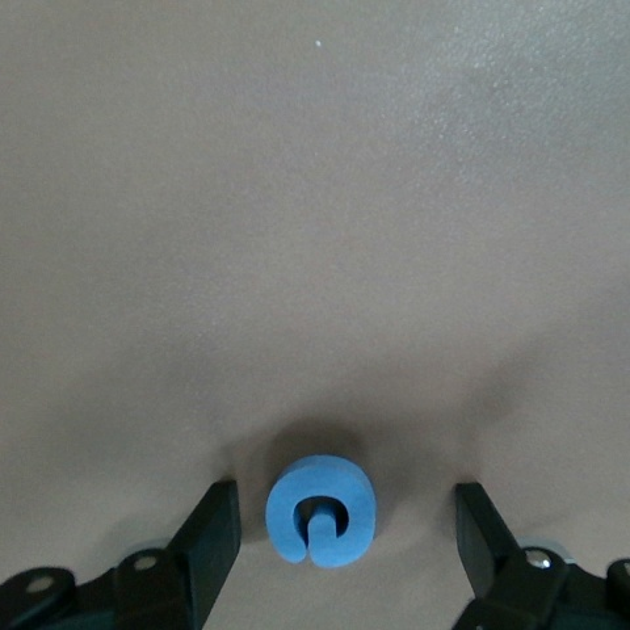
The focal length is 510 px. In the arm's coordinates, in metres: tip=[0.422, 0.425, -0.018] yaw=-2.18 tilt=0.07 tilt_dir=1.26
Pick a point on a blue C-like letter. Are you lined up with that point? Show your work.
Blue C-like letter: at (335, 544)
Going straight down, the gripper lands at: (347, 502)
Error right in the picture ≈ -0.001 m
Error up in the picture ≈ -0.002 m
Picture right, in the arm's axes = (cos(yaw), sin(yaw)) = (cos(-2.18), sin(-2.18)) = (-0.572, -0.820)
Picture up, in the arm's axes = (-sin(yaw), cos(yaw)) = (0.820, -0.572)
Move = error right × picture right + error up × picture up = -0.001 × (-0.572, -0.820) + (-0.002) × (0.820, -0.572) = (-0.001, 0.002) m
New position = tip + move = (0.422, 0.425) + (-0.001, 0.002) = (0.421, 0.427) m
Distance to move = √((-0.001)² + 0.002²) = 0.002 m
Lined up (within 0.02 m)? 0.002 < 0.02, so yes
